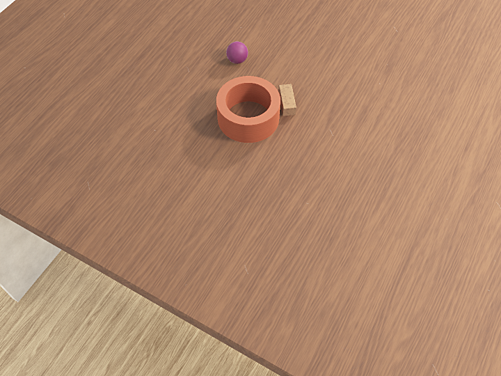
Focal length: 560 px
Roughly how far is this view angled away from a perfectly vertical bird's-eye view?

~32°

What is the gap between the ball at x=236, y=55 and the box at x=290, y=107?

~88 millimeters

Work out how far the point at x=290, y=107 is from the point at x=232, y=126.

~113 millimeters

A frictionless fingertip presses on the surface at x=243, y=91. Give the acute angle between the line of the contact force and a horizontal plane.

~0°

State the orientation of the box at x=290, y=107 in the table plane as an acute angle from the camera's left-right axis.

~83°

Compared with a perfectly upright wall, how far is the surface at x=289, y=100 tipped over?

~90°

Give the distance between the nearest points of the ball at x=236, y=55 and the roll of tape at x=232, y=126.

~66 millimeters

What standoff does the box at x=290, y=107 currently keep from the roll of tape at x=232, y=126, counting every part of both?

~7 millimeters

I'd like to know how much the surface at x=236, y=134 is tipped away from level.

~90°

